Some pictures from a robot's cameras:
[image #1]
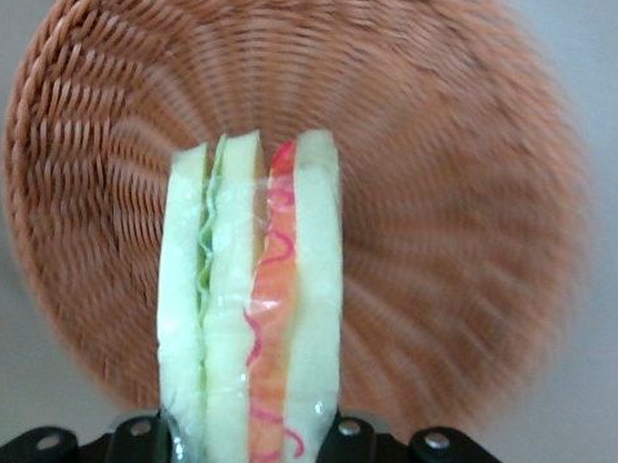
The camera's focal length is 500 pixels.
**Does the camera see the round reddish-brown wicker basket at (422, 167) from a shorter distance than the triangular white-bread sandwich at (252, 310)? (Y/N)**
N.

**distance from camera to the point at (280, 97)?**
Approximately 26.7 cm.

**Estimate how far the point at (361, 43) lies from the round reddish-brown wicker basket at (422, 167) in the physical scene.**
Approximately 7.1 cm.

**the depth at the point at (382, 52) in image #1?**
Approximately 24.9 cm.

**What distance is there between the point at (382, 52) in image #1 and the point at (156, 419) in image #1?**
Approximately 20.0 cm.

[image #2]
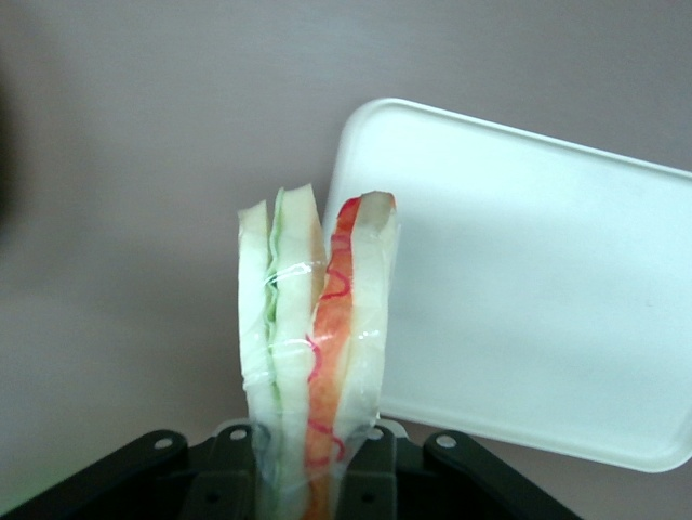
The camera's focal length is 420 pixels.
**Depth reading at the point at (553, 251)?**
Approximately 33.5 cm.

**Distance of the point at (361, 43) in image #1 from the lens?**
Approximately 24.9 cm.

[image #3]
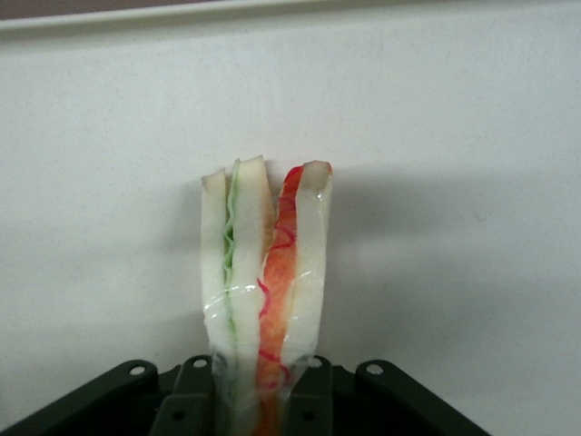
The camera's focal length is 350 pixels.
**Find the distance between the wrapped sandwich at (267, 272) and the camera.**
Approximately 11.9 cm.

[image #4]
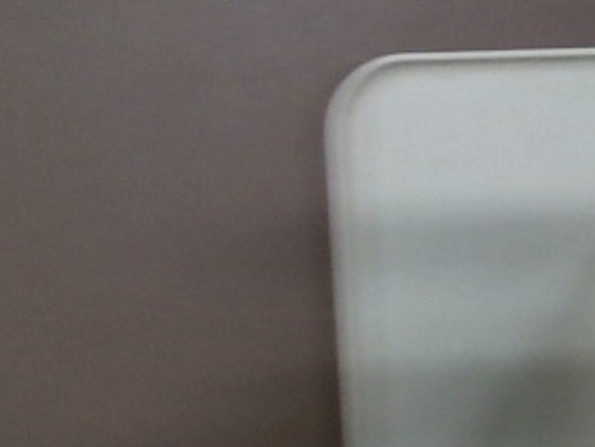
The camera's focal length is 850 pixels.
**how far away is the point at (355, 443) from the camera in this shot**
Approximately 40.9 cm.

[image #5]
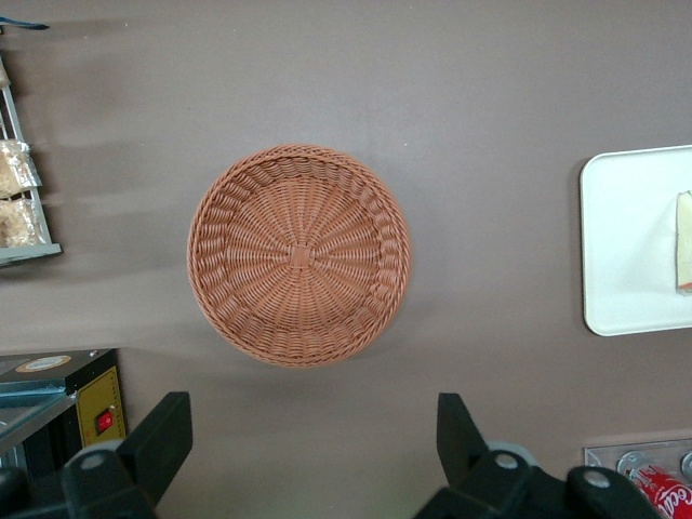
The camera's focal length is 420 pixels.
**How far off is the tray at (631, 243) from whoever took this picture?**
Approximately 60.7 cm.

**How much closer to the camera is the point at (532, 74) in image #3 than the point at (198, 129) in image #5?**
41.7 cm.

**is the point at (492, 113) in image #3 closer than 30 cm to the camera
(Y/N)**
Y.

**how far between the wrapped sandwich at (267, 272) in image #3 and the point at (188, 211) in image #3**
Approximately 7.0 cm.

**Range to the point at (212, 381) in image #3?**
Approximately 11.0 cm.

